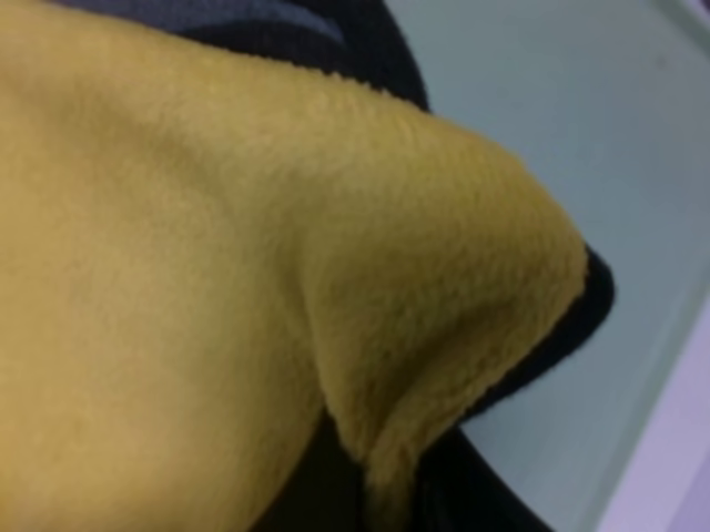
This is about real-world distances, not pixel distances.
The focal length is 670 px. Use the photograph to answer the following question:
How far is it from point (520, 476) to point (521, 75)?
0.640 feet

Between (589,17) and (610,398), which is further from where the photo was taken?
(610,398)

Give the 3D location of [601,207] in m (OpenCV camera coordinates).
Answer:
(0.112, -0.027, 0.312)

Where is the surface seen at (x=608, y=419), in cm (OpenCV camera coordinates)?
(13.3, 8.1, 36.2)

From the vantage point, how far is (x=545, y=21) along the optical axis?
0.266m

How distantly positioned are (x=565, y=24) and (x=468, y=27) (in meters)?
0.047

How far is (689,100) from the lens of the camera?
318 mm

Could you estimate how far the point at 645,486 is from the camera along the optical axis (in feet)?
1.305

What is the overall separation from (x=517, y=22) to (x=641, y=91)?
0.078 meters

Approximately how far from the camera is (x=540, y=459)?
345 millimetres

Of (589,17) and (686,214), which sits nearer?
(589,17)

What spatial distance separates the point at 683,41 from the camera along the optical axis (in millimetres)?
304

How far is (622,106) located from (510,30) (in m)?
0.073

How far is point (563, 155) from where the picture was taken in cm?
29.1

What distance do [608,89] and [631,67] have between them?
0.015 meters

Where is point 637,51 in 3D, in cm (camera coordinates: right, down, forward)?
(12.0, -9.2, 29.3)

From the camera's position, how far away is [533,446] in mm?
339

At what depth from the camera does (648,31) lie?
0.962 ft

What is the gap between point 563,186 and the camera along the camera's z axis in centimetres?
29.6

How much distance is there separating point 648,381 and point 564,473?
0.224ft

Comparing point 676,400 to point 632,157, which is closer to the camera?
point 632,157
